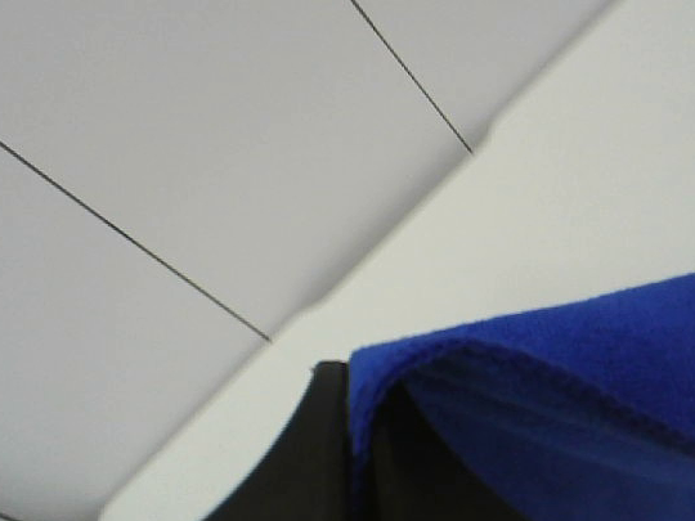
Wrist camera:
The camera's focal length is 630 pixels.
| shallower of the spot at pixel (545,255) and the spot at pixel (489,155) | The spot at pixel (545,255). |
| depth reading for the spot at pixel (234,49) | 71.4 centimeters. |
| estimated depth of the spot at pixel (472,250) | 75.6 centimeters. |
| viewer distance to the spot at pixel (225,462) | 80.4 centimeters. |
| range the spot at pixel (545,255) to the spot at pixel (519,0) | 36.5 centimeters. |
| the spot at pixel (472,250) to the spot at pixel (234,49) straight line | 36.0 centimeters. |
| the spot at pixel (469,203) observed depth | 82.0 centimeters. |
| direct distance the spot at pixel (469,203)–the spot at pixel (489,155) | 8.7 centimeters. |
